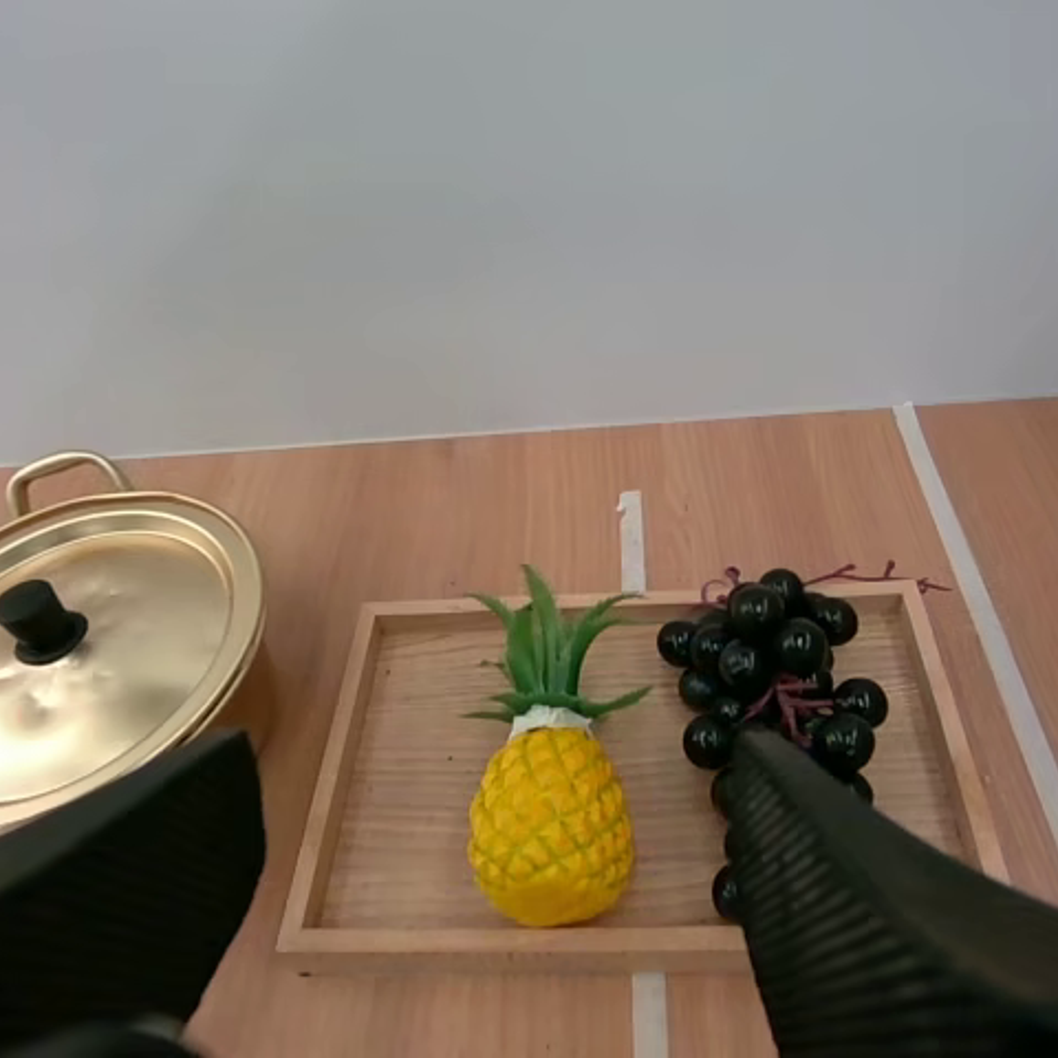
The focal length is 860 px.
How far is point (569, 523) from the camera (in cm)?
46.5
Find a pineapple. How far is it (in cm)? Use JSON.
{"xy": [549, 821], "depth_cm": 28.3}
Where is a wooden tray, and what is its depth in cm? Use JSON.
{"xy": [382, 898], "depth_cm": 32.8}
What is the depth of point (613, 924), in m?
0.313
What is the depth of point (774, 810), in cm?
9.8
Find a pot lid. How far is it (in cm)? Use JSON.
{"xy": [80, 640], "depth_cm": 33.9}
